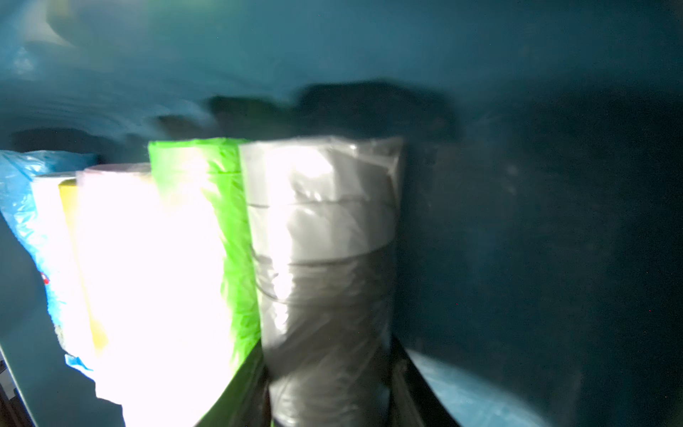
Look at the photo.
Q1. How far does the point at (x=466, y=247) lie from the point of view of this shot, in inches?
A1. The distance between the lens and the point at (x=466, y=247) is 3.1 inches.

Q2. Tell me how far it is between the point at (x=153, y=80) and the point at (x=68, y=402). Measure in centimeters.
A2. The direct distance between the point at (x=153, y=80) and the point at (x=68, y=402) works out to 28.5 centimeters.

